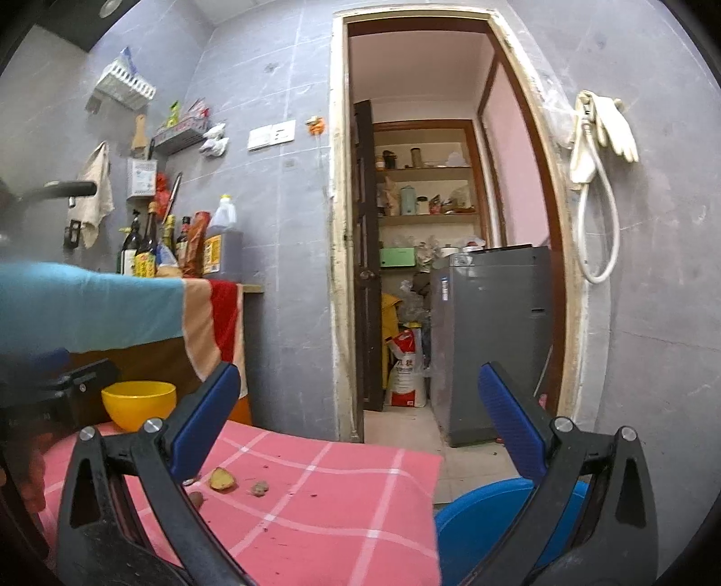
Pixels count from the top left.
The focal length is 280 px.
Input: Give the depth of the point at (244, 318) relative to the camera.
Output: About 77.5 cm.
Input: What depth would a depth sensor at the camera report for the point at (239, 467)?
Output: About 27.0 cm.
Input: The point at (401, 327) is how far from the camera?
Output: About 167.4 cm.
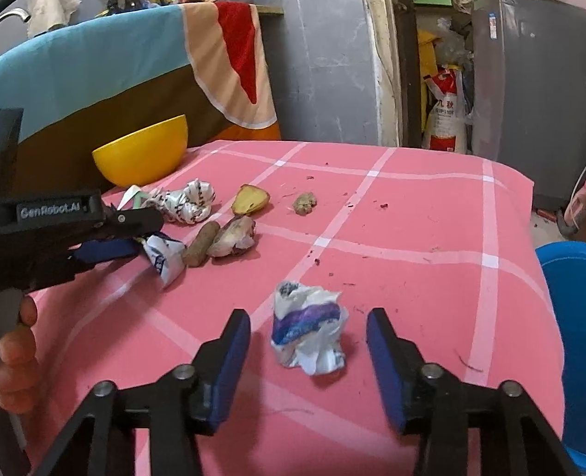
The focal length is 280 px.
Input: Give the depth of the point at (359, 34) relative to the camera.
Output: About 49.5 cm.
Input: What depth would a depth sensor at the camera report for the point at (225, 408)?
Output: About 7.1 cm.
Input: The point at (520, 124) is how far from the camera?
Output: About 67.3 cm.
